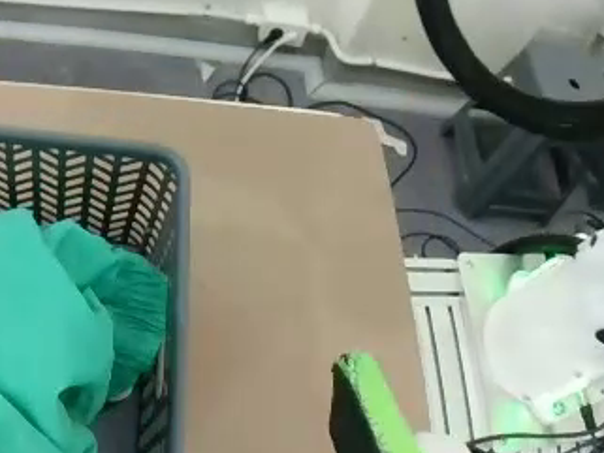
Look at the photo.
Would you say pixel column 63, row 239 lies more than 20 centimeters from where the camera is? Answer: yes
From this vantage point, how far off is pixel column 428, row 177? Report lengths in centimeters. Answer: ~185.5 centimeters
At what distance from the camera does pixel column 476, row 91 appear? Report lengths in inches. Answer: ~14.2 inches
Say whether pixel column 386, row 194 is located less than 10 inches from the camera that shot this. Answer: no
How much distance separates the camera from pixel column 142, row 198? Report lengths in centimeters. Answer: ~46.1 centimeters
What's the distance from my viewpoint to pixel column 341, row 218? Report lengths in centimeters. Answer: ~59.9 centimeters
